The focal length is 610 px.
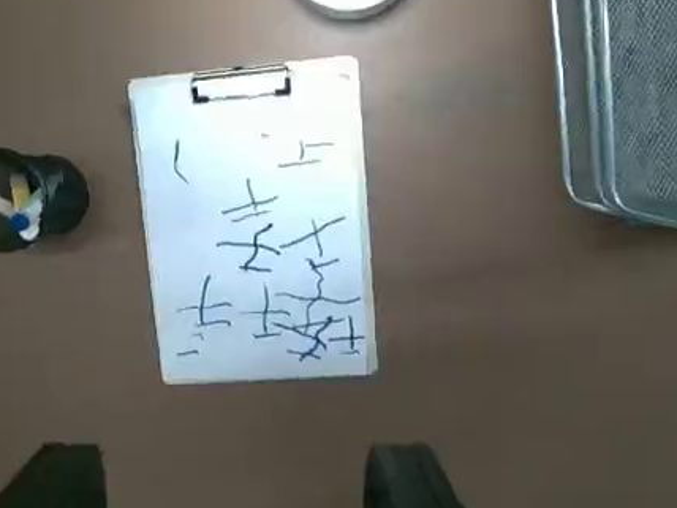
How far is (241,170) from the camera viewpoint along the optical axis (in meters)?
0.590

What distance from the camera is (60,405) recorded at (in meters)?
0.629

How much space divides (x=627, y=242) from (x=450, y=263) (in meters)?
0.165

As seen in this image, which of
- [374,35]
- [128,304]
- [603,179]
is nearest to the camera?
[603,179]

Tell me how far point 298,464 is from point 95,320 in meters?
0.260

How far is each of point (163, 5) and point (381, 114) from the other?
23.3 centimetres

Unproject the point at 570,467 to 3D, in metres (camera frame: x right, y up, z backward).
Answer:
(0.232, -0.216, -0.635)

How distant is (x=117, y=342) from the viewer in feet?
2.028

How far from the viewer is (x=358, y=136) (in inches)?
23.09

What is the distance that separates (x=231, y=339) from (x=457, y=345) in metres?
0.226

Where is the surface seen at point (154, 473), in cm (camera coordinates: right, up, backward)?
(-19.9, -23.7, -63.8)

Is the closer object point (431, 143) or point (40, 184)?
point (40, 184)

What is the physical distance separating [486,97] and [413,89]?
0.220 feet

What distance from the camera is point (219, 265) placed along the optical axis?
0.604 m

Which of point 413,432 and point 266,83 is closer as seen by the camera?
point 266,83

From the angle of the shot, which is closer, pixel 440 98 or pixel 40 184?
pixel 40 184

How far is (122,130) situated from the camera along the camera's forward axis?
1.929 ft

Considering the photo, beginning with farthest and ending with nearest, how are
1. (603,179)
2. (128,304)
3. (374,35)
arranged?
(128,304) → (374,35) → (603,179)

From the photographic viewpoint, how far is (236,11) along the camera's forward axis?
1.879 ft

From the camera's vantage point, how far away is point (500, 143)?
1.930 ft

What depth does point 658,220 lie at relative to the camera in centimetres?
44.9

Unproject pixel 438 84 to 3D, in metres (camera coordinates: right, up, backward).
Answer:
(0.092, 0.157, -0.581)

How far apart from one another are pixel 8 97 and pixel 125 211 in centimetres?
16.4
